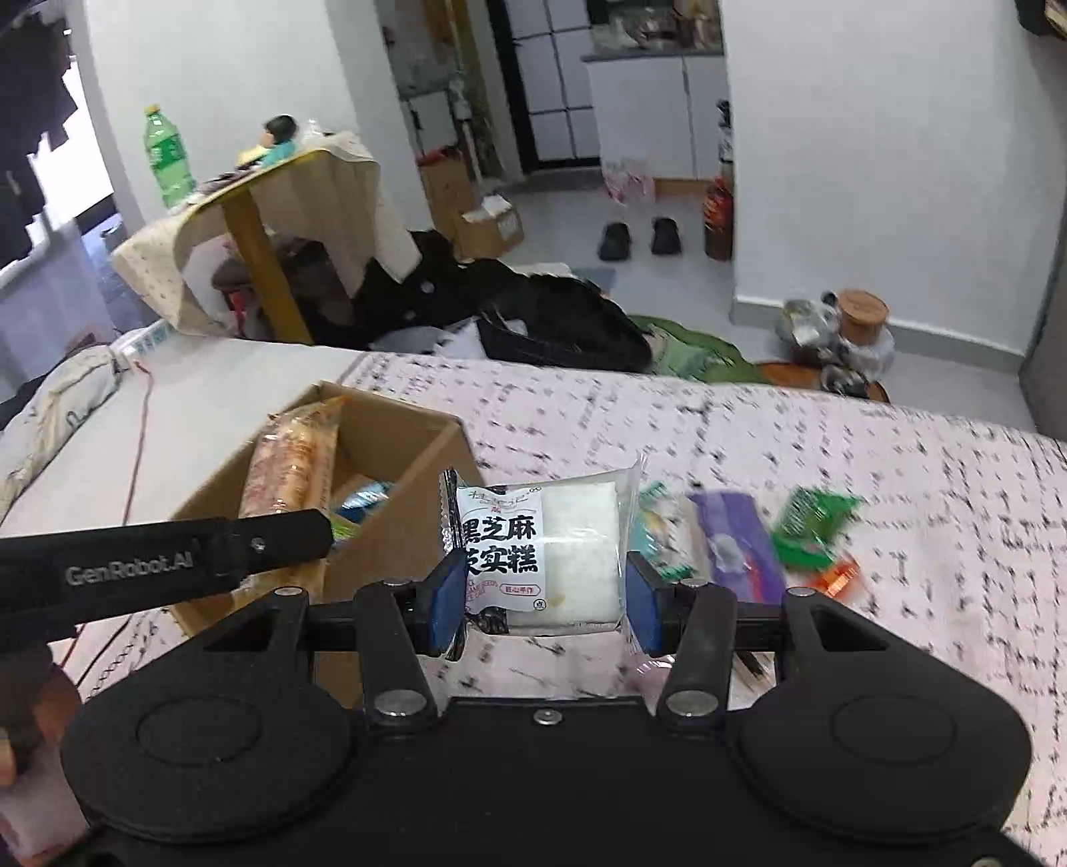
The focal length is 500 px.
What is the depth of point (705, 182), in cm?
211.2
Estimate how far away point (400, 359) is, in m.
0.547
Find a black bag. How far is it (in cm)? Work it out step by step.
Location: (579, 329)
Edge pixels: (483, 308), (639, 330)
Apparent span = √((639 - 483)² + (330 - 308)²) = 158 px
True span ≈ 37.3 cm
Depth = focal length × true span / apparent span = 500 × 37.3 / 158 = 118.0 cm
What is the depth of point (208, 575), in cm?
9.5
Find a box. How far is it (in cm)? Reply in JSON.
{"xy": [450, 191], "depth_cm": 179.0}
